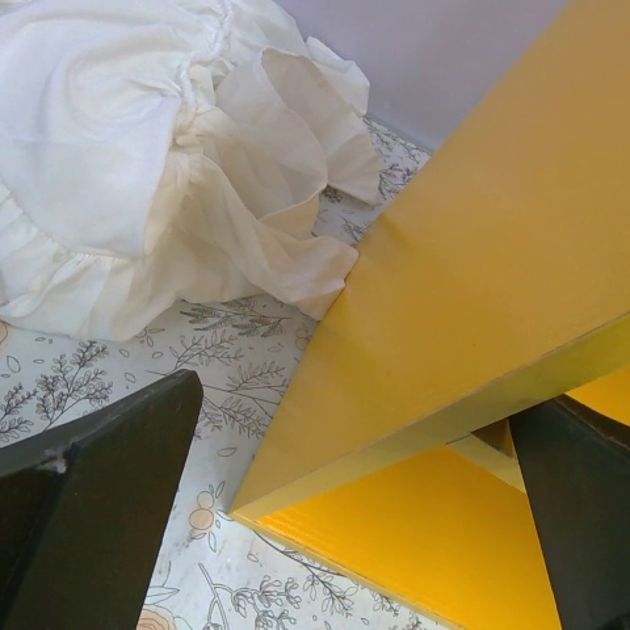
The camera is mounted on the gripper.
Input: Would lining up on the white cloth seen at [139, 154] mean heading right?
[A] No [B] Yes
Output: [A] No
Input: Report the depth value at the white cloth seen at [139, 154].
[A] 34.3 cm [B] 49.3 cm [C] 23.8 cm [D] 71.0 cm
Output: [C] 23.8 cm
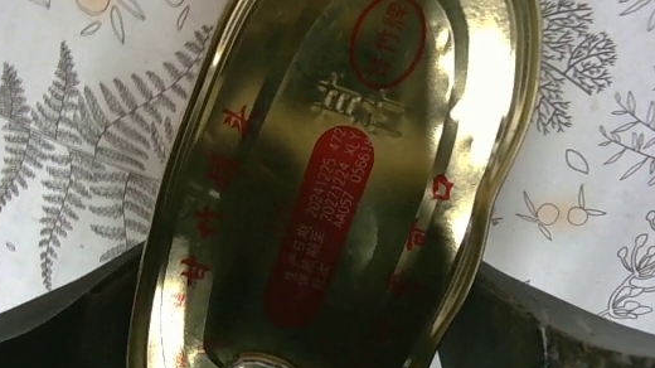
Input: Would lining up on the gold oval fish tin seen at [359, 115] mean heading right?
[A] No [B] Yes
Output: [B] Yes
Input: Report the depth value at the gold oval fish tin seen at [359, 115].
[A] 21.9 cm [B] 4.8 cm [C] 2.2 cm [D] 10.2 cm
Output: [D] 10.2 cm
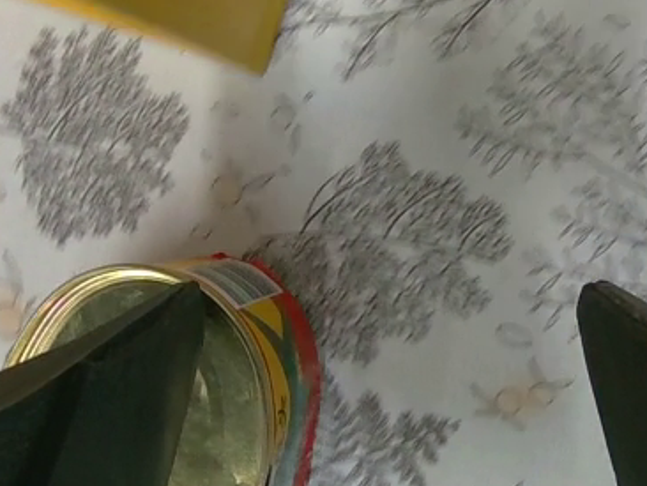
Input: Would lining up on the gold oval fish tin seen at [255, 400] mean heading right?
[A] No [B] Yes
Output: [A] No
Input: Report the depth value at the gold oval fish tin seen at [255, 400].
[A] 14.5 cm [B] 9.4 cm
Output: [A] 14.5 cm
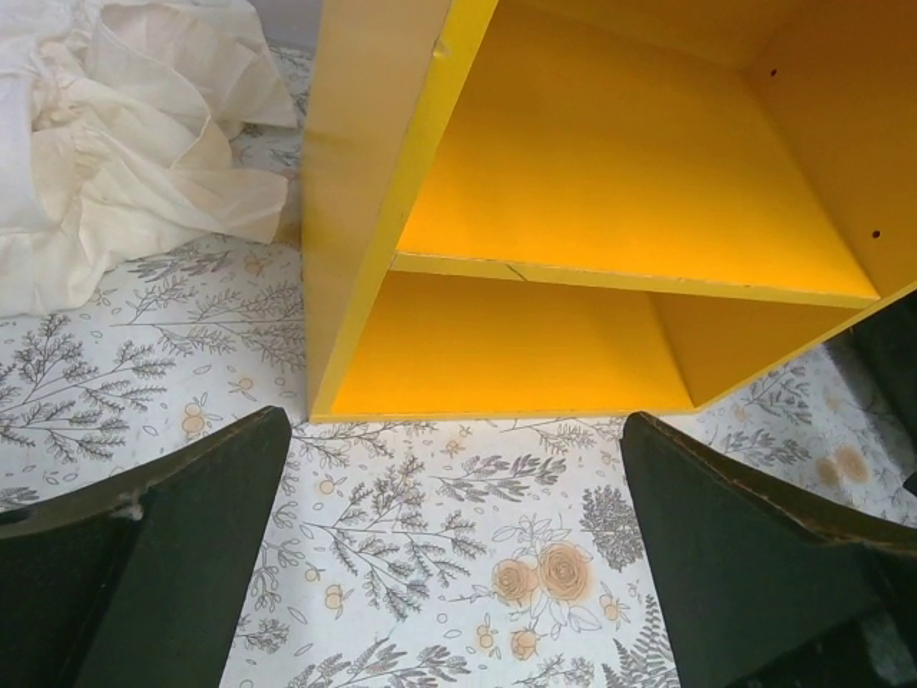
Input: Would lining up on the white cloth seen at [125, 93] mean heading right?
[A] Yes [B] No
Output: [B] No
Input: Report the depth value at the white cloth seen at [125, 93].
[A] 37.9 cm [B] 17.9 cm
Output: [A] 37.9 cm
